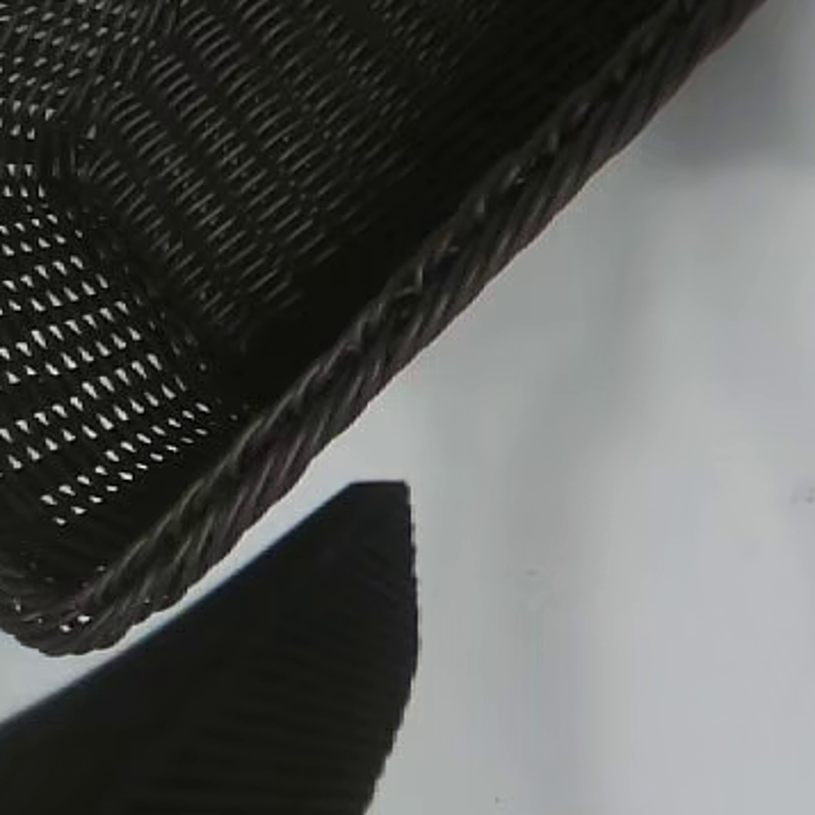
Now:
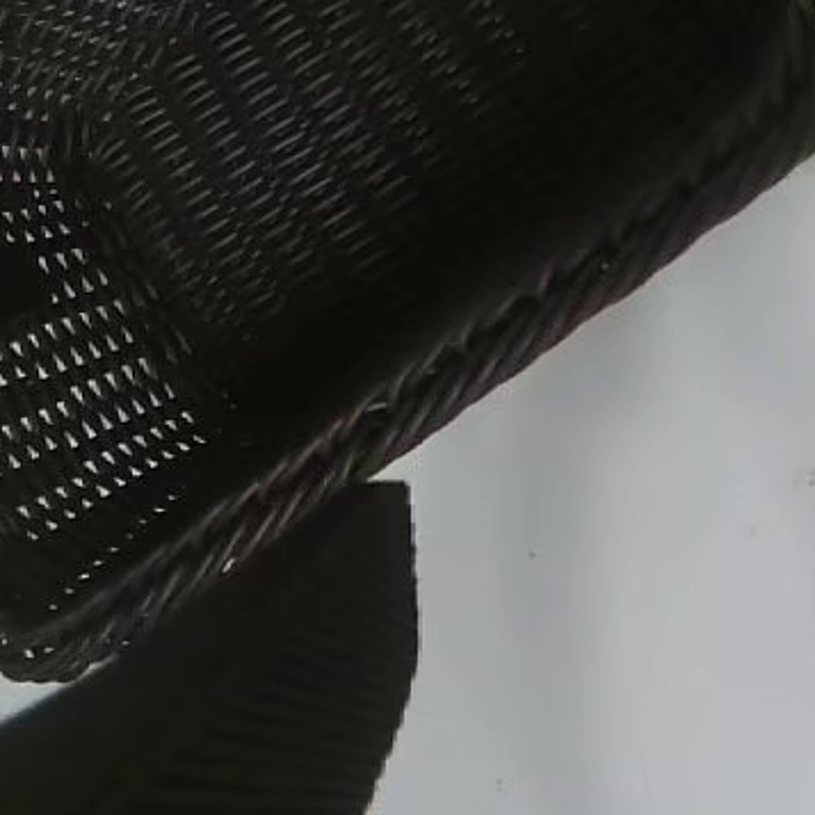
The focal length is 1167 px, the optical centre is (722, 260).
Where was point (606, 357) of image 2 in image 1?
[596, 367]
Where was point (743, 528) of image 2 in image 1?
[735, 541]
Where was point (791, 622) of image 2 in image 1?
[784, 636]
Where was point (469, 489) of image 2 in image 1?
[457, 502]
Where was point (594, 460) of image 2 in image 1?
[584, 471]
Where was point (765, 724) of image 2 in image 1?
[758, 740]
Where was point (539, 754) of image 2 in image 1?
[530, 771]
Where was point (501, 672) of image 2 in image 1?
[490, 687]
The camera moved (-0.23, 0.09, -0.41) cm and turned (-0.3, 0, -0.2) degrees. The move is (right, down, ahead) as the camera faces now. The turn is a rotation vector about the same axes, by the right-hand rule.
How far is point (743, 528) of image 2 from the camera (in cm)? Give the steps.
In image 1: (735, 541)
Lens distortion: small
Corrected for the turn = (735, 541) rotated by (0.3, 0, 0.2) degrees = (734, 535)
Shift in x = 734 − 743 = -9 px, too small to triangulate
Depth by eye ≈ 33.0 cm
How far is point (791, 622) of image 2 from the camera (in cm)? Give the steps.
In image 1: (784, 636)
Lens distortion: small
Corrected for the turn = (784, 636) rotated by (0.3, 0, 0.2) degrees = (783, 629)
Shift in x = 783 − 791 = -8 px, too small to triangulate
Depth by eye ≈ 32.7 cm
